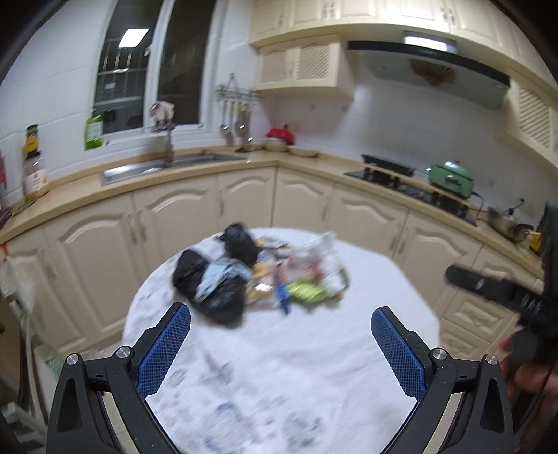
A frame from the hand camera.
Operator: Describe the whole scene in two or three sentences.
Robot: A kitchen with cream cabinets and a wood-toned countertop runs around the room, with a window above the sink and a range hood above the stove. In the middle, a table with a white patterned cover holds a pile of black bags, plastic packages and other items. Two black gripper fingers with blue textured pads reach in from the bottom, and a hand holding a black device is visible at the right edge.
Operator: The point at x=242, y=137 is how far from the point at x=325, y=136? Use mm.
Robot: 715 millimeters
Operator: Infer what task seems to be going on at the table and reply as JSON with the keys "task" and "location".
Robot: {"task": "picking up or sorting the pile of bags and packages", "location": "kitchen table"}
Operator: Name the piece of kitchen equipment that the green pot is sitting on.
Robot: The gas stove
